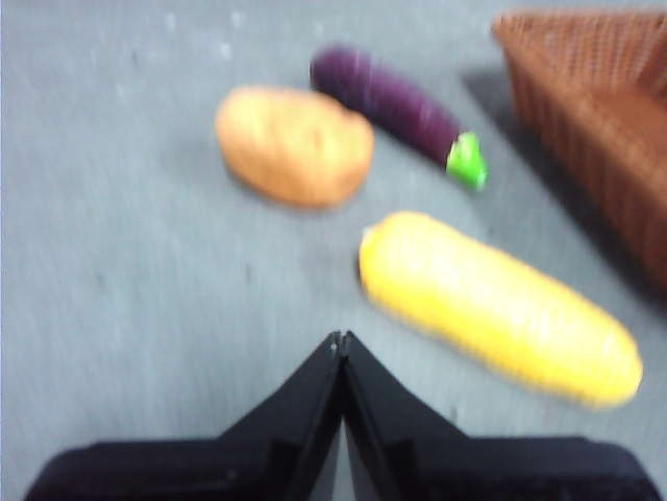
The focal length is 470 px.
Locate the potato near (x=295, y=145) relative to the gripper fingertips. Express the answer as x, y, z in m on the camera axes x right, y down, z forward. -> -0.025, -0.084, 0.122
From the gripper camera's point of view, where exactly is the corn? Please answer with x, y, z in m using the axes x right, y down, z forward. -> 0.074, 0.028, 0.206
